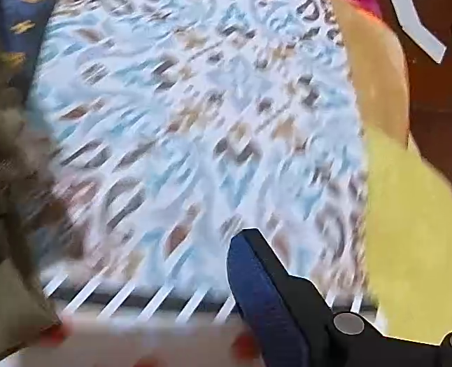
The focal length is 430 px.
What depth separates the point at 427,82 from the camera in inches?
36.04

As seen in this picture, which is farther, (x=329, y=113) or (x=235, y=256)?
(x=329, y=113)

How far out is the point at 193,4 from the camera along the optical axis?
17.0 cm

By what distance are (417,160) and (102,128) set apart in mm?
123

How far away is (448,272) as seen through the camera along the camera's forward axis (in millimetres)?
150

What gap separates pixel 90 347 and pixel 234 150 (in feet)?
0.25

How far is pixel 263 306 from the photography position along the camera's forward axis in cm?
9.8

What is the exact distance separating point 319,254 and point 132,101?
8.0 cm

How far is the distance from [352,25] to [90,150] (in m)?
0.16

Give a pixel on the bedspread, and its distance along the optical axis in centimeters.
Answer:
(198, 83), 15.0 centimeters

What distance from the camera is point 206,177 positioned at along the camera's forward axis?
5.33 inches

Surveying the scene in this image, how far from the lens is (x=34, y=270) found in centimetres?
10.6

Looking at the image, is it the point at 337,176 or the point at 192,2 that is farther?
the point at 192,2

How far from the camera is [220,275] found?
12.2cm

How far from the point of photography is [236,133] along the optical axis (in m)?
0.14

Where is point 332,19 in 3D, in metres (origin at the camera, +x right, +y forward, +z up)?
(0.054, 0.190, 0.073)

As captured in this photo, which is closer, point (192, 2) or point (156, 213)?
point (156, 213)

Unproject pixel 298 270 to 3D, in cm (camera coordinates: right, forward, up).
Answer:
(2.3, 12.9, -2.6)
